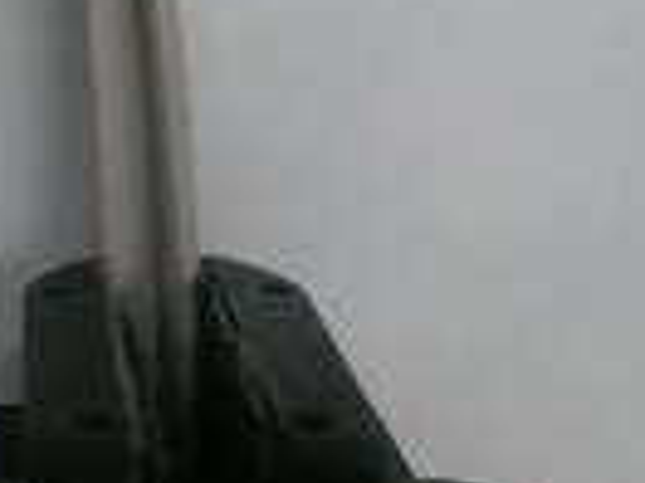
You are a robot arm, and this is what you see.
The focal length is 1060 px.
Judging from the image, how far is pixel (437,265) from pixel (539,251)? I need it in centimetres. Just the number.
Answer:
1.4
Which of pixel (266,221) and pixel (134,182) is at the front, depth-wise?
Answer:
pixel (134,182)
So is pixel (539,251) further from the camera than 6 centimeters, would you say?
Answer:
yes
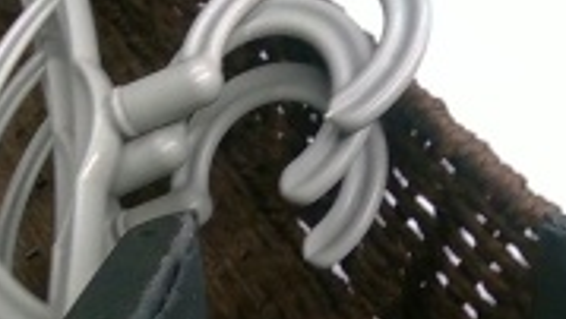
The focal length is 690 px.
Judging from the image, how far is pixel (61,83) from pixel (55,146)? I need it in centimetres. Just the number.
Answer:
1.9
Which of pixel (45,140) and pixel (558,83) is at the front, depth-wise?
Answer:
pixel (45,140)
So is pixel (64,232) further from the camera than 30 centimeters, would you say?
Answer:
no
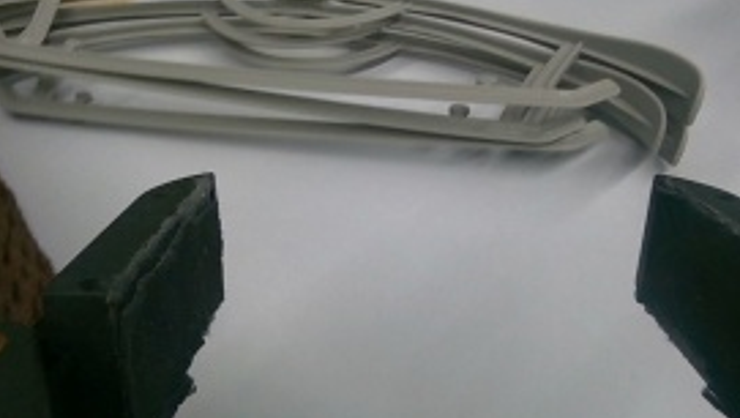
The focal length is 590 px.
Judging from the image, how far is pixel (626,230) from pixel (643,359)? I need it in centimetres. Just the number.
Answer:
6.3
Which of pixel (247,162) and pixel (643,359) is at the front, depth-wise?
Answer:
pixel (643,359)
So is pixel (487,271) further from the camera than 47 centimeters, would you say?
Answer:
no
